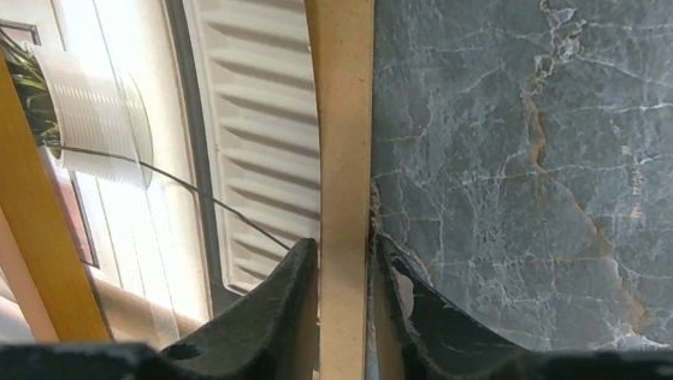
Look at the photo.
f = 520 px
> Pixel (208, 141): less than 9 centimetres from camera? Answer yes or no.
no
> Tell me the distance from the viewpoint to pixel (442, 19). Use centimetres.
11.4 centimetres
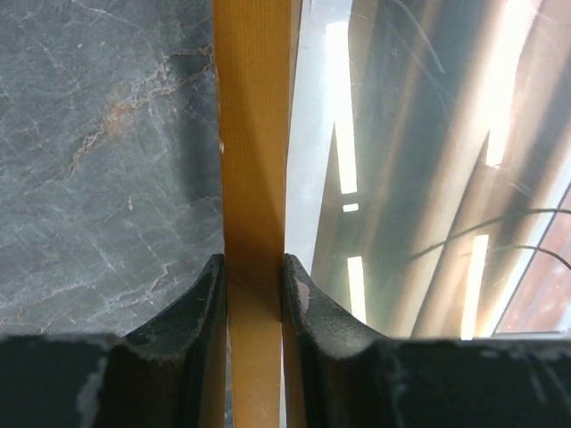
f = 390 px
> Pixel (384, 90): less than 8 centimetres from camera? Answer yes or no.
no
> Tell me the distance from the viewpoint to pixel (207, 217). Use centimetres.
16.9 centimetres
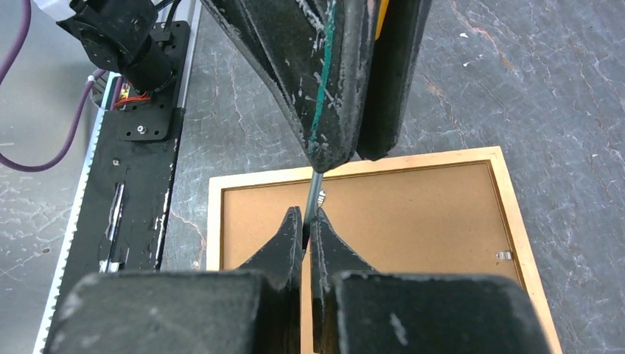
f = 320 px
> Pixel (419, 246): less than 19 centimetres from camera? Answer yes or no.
no
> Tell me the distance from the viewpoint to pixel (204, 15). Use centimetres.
49.0 centimetres
